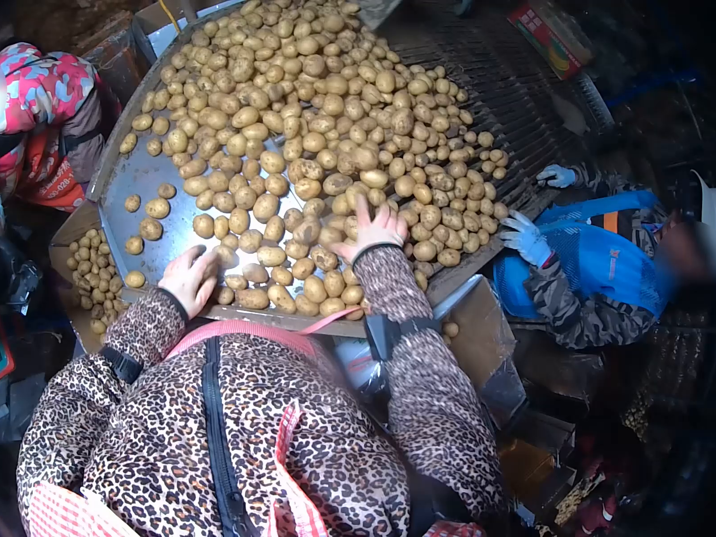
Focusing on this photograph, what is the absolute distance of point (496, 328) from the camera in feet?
2.039

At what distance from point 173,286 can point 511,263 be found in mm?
837

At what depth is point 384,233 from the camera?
484mm

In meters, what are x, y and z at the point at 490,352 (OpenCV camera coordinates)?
(0.360, 0.225, 0.660)

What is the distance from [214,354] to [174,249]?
12.81 inches

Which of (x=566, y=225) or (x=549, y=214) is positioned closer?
(x=566, y=225)

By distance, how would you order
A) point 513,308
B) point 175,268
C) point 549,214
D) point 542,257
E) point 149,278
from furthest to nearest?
point 513,308 → point 549,214 → point 542,257 → point 149,278 → point 175,268

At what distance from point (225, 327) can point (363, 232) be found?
0.921 feet

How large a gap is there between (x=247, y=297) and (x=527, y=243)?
59.7cm

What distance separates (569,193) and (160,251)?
1.147m

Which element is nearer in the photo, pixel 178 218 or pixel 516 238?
pixel 178 218

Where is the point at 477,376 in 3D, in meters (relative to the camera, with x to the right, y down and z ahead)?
(0.331, 0.291, 0.661)

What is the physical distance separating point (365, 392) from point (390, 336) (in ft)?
0.654

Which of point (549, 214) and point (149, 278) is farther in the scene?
point (549, 214)

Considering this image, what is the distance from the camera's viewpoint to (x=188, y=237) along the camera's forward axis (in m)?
0.482

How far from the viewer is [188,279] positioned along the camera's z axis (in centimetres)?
36.9

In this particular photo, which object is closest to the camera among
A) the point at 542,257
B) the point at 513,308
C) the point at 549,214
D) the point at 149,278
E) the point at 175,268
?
the point at 175,268

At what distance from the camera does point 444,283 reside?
56.3 cm

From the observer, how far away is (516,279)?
0.729 meters

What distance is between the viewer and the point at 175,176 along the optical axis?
46.9 centimetres

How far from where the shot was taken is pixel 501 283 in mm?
778

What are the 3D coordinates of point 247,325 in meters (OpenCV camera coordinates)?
(-0.177, 0.092, 0.412)

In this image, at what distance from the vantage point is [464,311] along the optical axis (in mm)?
784
